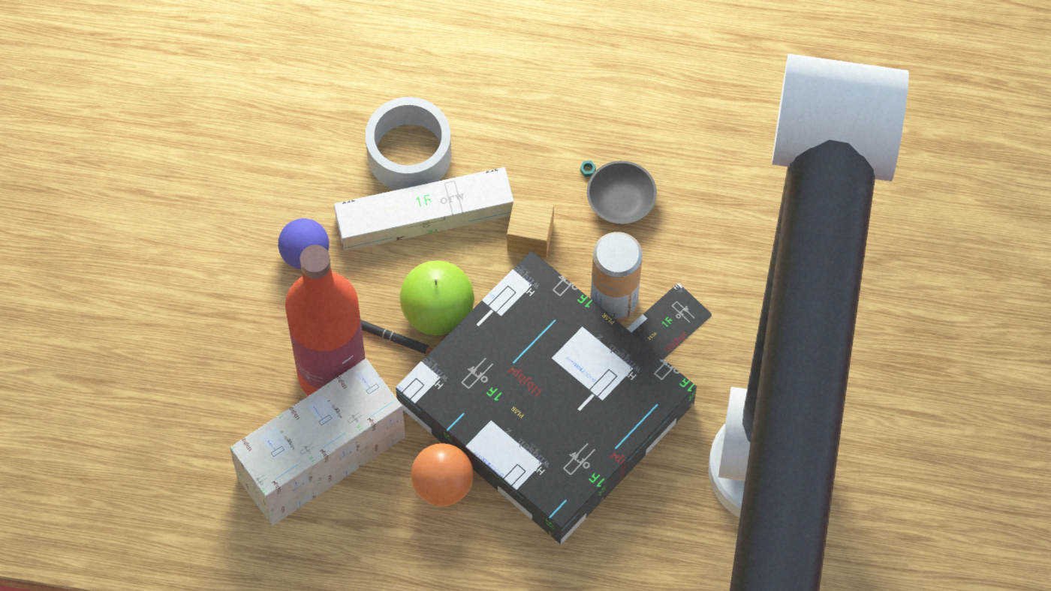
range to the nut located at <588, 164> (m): 3.35
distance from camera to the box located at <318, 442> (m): 3.12
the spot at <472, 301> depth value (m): 3.24
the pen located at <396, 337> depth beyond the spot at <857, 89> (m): 0.75
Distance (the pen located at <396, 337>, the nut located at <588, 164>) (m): 0.30
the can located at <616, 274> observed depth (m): 3.16
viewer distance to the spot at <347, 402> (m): 3.14
